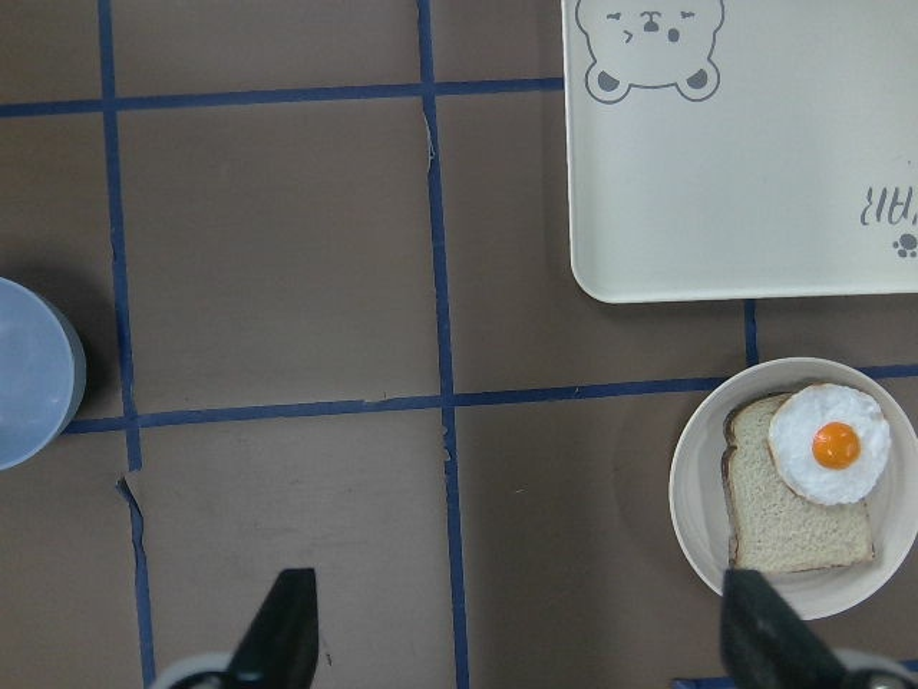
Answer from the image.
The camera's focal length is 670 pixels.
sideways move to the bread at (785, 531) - right by 9.1 inches
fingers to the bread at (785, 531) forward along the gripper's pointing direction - 13.2 inches
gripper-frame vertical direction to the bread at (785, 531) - down
